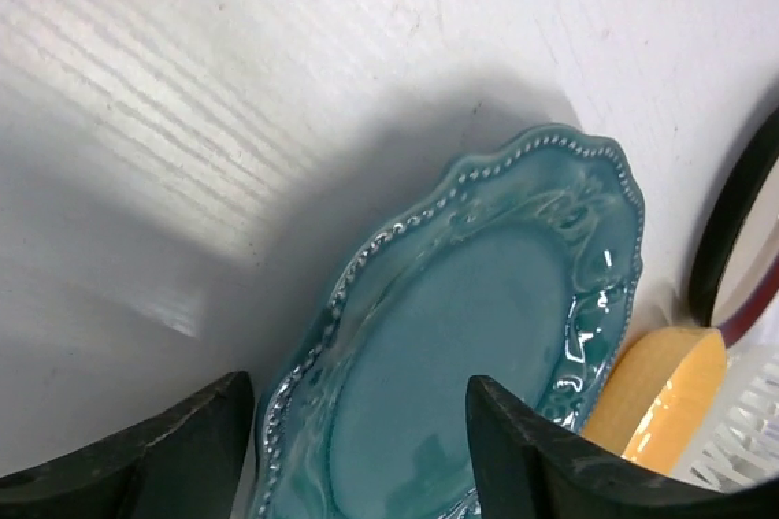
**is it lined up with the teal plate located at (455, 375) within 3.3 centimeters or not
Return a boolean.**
False

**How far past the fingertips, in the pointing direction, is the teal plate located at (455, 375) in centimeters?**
The forward offset of the teal plate located at (455, 375) from the gripper's fingertips along the tool axis is 3.6 centimeters.

